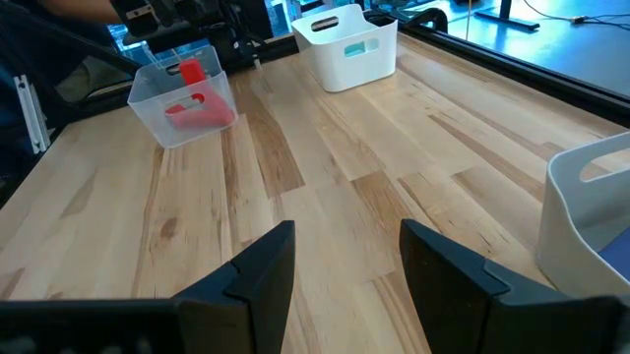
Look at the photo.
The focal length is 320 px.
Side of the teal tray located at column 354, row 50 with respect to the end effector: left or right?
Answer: Right
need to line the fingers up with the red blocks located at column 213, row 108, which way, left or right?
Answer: Left
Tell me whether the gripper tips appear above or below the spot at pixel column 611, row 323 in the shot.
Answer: Above
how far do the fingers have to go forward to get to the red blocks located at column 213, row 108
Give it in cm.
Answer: ~37.9 centimeters
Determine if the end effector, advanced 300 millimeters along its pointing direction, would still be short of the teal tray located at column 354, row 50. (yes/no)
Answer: Yes
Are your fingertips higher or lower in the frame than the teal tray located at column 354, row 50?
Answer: Lower
